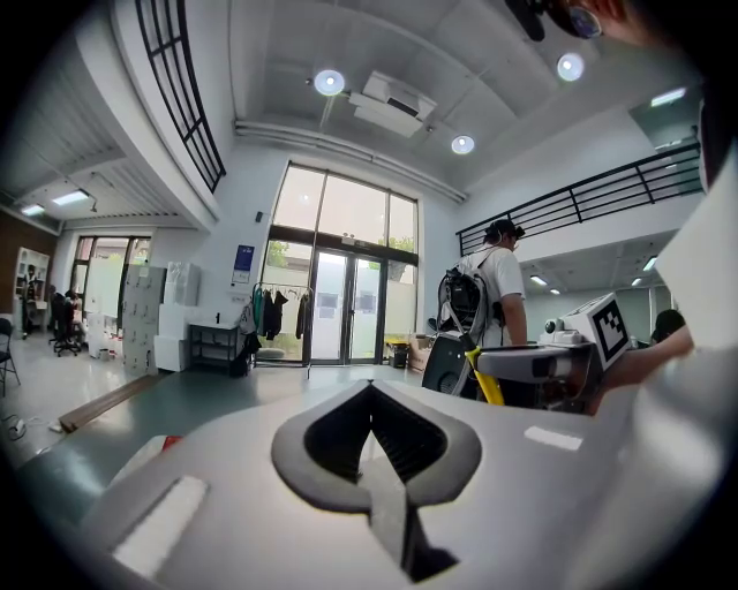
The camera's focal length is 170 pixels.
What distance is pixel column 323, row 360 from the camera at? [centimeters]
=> The distance from the camera to pixel column 323, row 360 is 328.0 centimeters.
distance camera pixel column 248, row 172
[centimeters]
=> From the viewpoint of this photo, pixel column 248, row 172 is 261.5 centimeters away.
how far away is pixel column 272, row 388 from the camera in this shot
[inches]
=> The estimated depth of pixel column 272, row 388 from the camera is 79.7 inches.
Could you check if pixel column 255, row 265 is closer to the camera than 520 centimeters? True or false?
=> true
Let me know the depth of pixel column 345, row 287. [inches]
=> Pixel column 345, row 287 sits 139.8 inches from the camera.
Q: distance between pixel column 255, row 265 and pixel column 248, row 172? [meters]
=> The actual distance between pixel column 255, row 265 and pixel column 248, row 172 is close to 1.984 meters.
